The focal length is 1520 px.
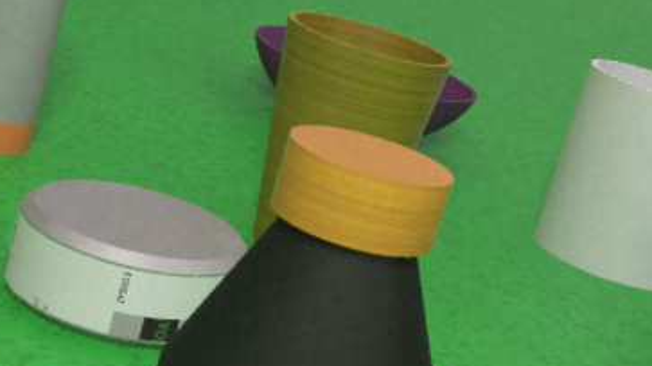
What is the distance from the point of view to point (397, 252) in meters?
0.26

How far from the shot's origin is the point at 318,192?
10.10 inches

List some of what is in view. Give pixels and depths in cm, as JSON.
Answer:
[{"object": "can", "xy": [115, 259], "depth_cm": 53.2}]

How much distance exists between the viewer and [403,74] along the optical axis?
25.65 inches

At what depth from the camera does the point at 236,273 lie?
0.27 m

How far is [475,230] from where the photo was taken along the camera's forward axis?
82.2 centimetres

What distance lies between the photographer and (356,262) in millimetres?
259

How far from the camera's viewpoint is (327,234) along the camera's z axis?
0.842 ft
